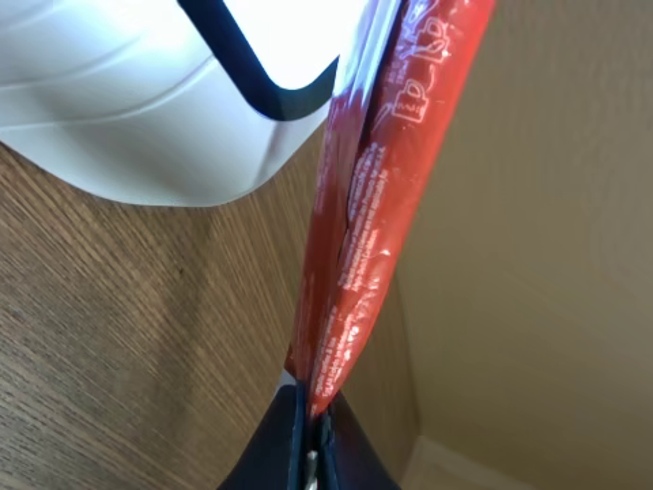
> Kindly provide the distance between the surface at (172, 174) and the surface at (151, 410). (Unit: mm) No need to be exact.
116 mm or so.
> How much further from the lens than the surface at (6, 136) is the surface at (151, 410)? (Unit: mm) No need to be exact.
Depth difference is 74 mm.
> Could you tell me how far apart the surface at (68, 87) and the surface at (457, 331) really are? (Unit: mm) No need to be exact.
Around 398 mm.
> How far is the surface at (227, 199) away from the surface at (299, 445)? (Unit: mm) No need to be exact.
That's roughly 63 mm.
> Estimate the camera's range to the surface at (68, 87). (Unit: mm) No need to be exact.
The surface at (68, 87) sits about 73 mm away.
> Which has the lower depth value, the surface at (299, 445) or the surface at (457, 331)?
Should be the surface at (299, 445).
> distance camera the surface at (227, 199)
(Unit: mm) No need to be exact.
I'd estimate 110 mm.
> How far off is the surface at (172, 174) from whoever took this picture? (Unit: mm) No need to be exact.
Its depth is about 99 mm.
